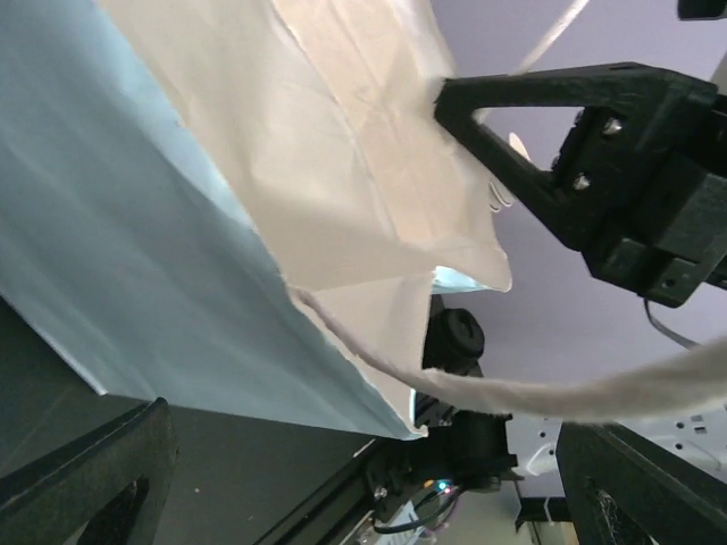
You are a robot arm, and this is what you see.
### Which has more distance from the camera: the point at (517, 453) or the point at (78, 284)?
The point at (517, 453).

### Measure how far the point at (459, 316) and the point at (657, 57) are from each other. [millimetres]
465 millimeters.

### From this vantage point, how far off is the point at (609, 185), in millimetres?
154 millimeters.

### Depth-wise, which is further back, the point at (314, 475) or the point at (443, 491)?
The point at (443, 491).

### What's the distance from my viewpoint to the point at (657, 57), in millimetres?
629 millimeters.

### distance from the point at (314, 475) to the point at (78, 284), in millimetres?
330 millimeters.

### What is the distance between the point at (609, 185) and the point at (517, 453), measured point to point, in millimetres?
376 millimeters.

